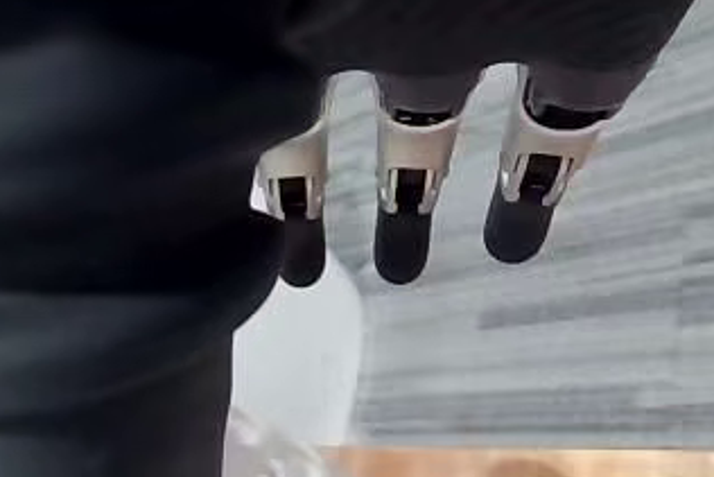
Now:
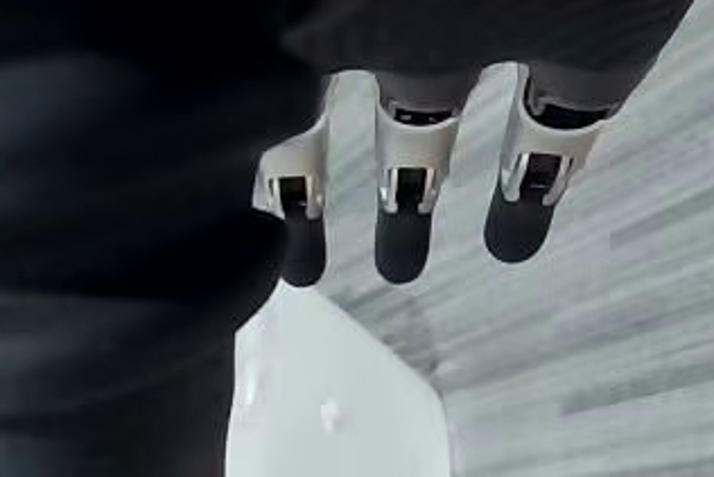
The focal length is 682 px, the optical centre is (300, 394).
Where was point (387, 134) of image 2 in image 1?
on the gripper
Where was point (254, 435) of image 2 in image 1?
hidden
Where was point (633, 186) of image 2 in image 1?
hidden
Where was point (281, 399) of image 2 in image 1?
hidden
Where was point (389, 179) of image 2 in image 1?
on the gripper
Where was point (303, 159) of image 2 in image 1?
on the gripper
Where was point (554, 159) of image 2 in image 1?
on the gripper
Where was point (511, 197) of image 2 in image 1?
on the gripper
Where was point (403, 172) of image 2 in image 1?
on the gripper
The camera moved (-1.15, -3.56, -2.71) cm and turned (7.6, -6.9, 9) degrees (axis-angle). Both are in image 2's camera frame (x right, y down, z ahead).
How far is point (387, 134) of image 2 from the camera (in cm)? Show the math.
In image 1: it moves with the camera, so can't triangulate
Depth ≈ 15.6 cm
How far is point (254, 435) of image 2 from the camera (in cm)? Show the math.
In image 1: hidden, so can't triangulate
Depth ≈ 67.3 cm
